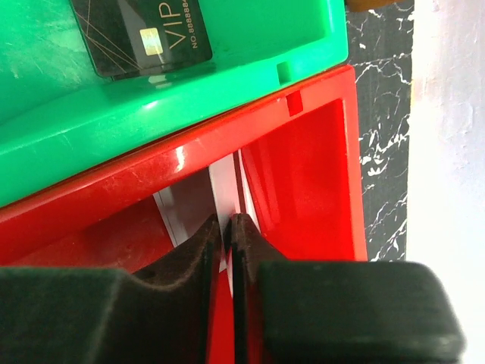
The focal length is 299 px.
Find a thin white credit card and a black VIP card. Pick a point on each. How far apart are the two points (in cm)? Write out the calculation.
Thin white credit card: at (226, 186), depth ≈ 13.5 cm
Black VIP card: at (140, 34), depth ≈ 13.3 cm
Offset in the image plane ≈ 7.8 cm
Depth offset = 13.5 - 13.3 = 0.2 cm
Distance = √(offset in the image plane² + depth offset²) = √(7.8² + 0.2²) = 7.8 cm
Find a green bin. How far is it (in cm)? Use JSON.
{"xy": [250, 83], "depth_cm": 8.6}
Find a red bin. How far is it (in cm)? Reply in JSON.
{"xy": [318, 167], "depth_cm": 13.5}
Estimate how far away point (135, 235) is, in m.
0.152
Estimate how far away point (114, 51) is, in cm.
12.8
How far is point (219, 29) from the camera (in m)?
0.142
